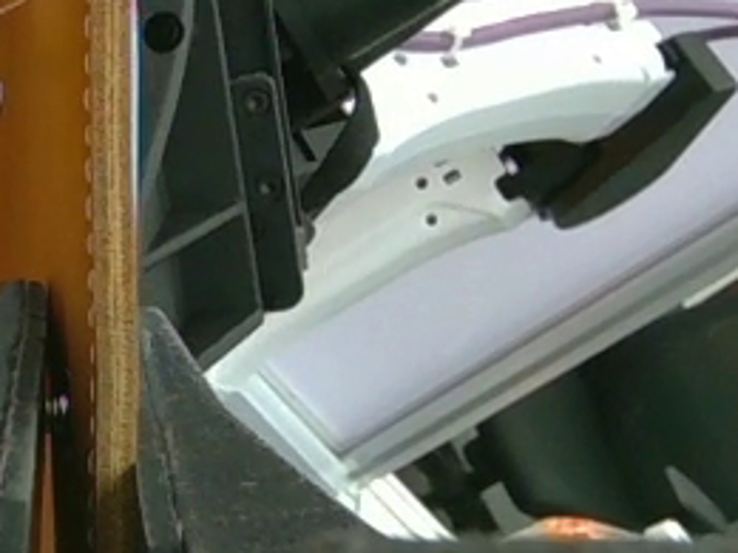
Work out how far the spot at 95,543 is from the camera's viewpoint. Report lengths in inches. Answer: About 3.9 in from the camera.
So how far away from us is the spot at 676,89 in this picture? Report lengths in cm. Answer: The camera is 53.4 cm from the spot at 676,89.
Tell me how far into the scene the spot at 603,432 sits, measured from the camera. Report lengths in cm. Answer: I'd estimate 282.9 cm.
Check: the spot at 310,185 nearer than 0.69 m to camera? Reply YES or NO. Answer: YES
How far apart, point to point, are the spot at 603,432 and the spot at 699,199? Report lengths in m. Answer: Looks like 1.969 m.
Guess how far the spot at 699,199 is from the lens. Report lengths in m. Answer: The depth is 0.914 m.
